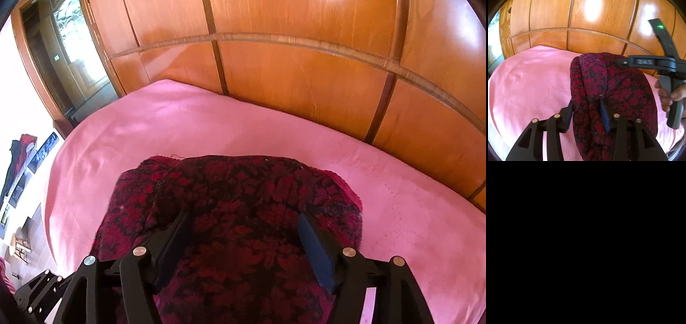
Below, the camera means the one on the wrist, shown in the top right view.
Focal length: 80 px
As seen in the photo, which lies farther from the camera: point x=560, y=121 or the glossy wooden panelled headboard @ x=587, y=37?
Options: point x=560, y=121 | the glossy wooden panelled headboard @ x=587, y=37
the glossy wooden panelled headboard @ x=587, y=37
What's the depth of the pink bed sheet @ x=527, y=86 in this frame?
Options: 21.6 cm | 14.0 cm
21.6 cm
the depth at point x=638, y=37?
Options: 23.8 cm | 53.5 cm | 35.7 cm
35.7 cm
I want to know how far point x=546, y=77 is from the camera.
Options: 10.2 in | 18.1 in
10.2 in
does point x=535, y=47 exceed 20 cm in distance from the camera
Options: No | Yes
Yes
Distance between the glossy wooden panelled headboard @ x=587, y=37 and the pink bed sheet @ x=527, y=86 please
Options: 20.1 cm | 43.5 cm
43.5 cm
